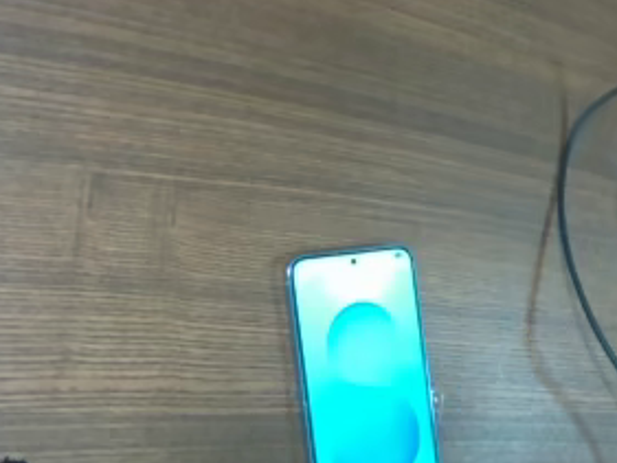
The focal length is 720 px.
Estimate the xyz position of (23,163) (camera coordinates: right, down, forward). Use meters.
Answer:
(-0.119, -0.028, 0.315)

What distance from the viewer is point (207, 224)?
1.127 ft

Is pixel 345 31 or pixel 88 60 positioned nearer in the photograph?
pixel 88 60

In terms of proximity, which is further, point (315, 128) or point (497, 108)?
point (497, 108)

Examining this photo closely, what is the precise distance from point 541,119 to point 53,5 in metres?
0.280

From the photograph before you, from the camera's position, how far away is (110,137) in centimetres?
33.1

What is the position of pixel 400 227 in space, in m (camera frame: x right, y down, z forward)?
(0.051, -0.002, 0.386)

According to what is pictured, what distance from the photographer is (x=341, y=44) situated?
1.260ft

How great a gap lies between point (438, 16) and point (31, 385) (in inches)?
11.33

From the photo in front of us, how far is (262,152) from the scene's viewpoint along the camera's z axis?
1.176 ft

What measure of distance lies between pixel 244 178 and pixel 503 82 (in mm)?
179

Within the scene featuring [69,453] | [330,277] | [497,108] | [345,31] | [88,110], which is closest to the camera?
[69,453]

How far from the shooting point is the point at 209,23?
1.167 ft

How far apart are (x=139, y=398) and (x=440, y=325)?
0.532 feet

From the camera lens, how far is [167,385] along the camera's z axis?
12.87 inches

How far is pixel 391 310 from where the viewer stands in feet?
1.206

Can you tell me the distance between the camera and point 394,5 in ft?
1.315

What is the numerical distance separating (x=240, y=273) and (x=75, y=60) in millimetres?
120

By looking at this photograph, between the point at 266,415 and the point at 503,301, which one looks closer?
the point at 266,415

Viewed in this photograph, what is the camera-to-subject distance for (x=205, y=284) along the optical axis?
13.36 inches

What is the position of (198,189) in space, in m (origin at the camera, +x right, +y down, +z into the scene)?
(-0.050, -0.019, 0.344)

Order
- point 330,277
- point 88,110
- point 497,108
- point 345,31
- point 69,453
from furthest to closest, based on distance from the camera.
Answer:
point 497,108, point 345,31, point 330,277, point 88,110, point 69,453

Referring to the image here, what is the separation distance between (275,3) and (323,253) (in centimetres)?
13.1
